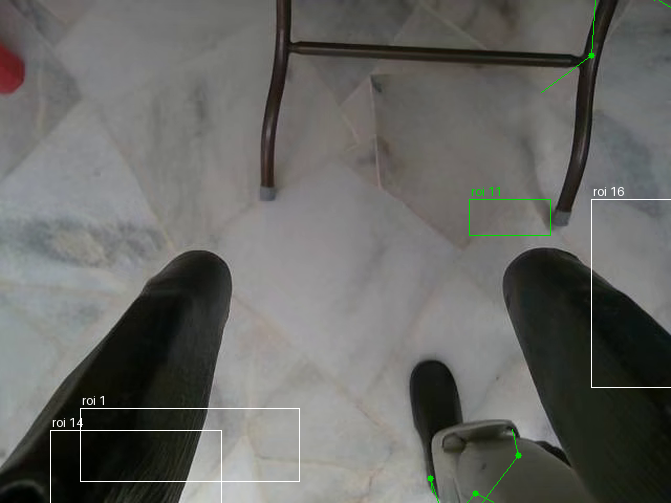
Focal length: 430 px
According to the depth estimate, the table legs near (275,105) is 61.6 centimeters from the camera.
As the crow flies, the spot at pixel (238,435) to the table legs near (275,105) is 49.2 centimeters.
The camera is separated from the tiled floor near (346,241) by 67.4 centimeters.
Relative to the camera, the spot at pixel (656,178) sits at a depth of 66.3 centimeters.
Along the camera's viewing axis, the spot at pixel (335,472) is 61.4 centimeters out.
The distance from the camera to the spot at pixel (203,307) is 8.3 centimeters.
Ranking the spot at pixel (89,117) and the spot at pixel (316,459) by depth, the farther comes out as the spot at pixel (89,117).
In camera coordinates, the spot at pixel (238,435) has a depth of 63.3 centimeters.
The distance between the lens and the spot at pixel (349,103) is 71.9 centimeters.
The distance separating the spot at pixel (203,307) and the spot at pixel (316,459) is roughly 61.3 centimeters.
